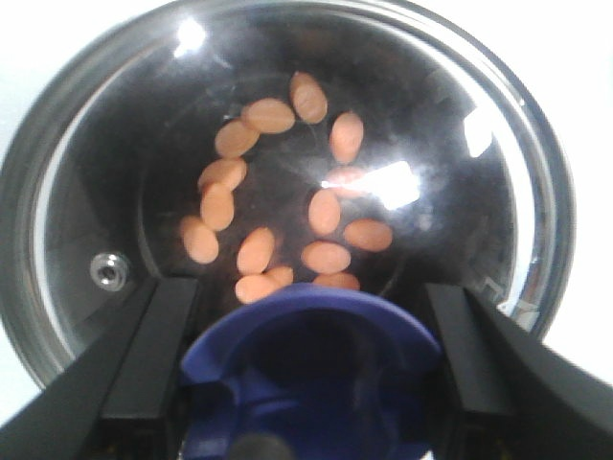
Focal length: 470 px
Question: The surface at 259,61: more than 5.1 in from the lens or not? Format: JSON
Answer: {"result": true}

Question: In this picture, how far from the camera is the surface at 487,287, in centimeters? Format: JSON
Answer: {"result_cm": 22.4}

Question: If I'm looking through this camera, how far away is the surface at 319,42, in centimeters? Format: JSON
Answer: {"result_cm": 22.3}

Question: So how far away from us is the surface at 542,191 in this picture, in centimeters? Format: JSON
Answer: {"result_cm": 21.7}

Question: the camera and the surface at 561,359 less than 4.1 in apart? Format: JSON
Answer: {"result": true}

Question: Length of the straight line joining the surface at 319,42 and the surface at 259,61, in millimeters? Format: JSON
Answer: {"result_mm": 30}

